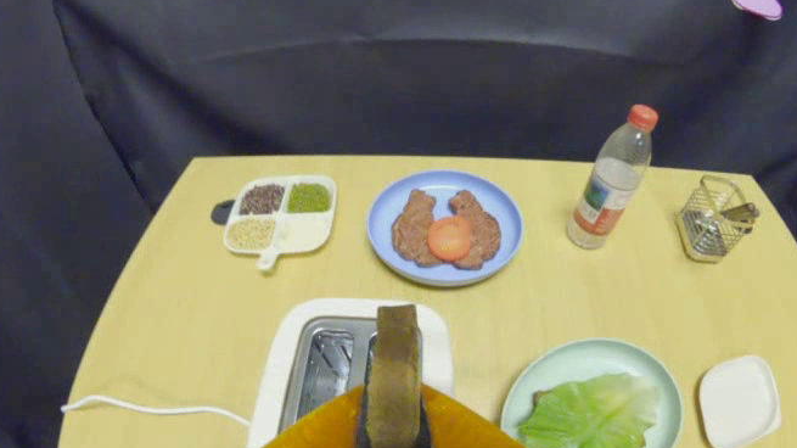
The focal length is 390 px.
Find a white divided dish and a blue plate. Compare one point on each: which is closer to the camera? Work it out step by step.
White divided dish: pixel (302, 230), depth ≈ 51.6 cm
Blue plate: pixel (443, 184), depth ≈ 57.9 cm
Depths: 51.6 < 57.9
Closer to the camera: white divided dish
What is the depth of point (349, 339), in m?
0.26
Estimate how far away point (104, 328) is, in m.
0.39
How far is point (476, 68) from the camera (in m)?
0.64
